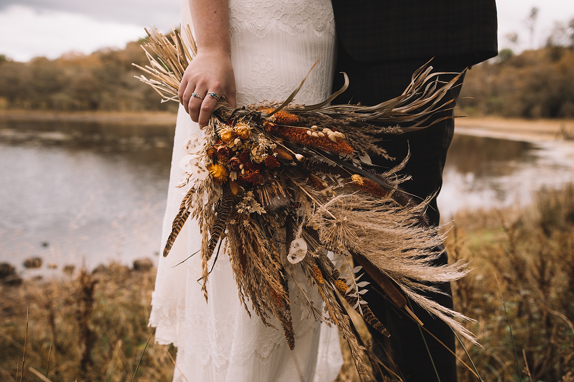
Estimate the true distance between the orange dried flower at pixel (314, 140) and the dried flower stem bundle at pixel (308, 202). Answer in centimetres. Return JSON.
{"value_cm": 11.2}
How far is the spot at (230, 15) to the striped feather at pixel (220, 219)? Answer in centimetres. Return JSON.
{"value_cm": 44.6}
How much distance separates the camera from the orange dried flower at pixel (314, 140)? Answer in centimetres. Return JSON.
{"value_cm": 70.8}
